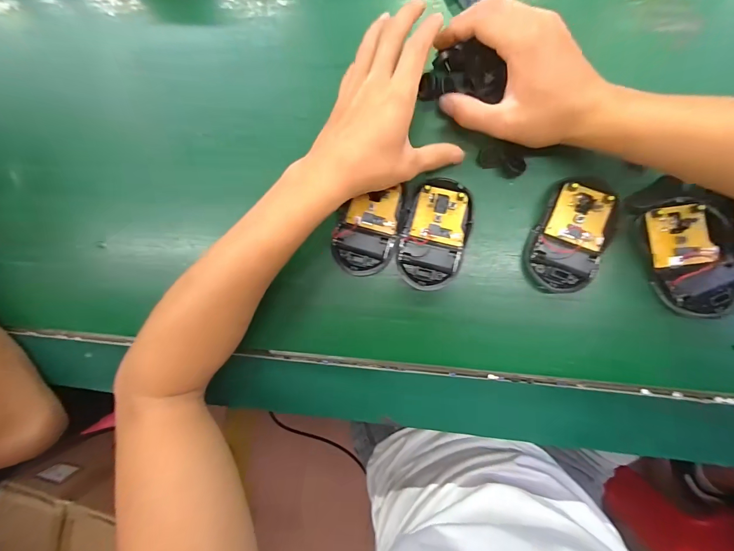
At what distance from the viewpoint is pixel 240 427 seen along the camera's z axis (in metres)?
1.06

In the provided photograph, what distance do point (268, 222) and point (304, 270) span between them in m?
0.08

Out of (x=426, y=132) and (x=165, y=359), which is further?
(x=426, y=132)

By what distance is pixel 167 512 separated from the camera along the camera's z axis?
0.654 feet

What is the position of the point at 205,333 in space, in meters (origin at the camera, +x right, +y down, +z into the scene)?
(-0.127, 0.045, 0.256)

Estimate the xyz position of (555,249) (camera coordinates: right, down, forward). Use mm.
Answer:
(157, -22, 271)

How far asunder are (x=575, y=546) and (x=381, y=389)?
34.4 centimetres

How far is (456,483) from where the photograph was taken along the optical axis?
1.220 feet

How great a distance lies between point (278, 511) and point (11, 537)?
700mm

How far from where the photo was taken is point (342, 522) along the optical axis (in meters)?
1.13

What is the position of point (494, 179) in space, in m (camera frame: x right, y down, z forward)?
(0.116, -0.087, 0.296)

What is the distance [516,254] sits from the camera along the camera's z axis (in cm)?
29.1

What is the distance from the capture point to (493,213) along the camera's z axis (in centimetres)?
29.0

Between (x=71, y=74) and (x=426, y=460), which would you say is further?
(x=71, y=74)

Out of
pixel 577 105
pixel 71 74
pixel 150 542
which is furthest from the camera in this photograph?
pixel 71 74

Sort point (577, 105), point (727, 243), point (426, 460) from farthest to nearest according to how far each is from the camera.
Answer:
point (426, 460)
point (727, 243)
point (577, 105)

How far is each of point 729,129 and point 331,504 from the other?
1.34 metres

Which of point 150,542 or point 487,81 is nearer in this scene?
point 150,542

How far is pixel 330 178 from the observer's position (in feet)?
0.77

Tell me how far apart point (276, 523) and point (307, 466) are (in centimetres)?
18.4

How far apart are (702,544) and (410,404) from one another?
554 mm

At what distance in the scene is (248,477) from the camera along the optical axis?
3.437ft

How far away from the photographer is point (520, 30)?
0.745 ft
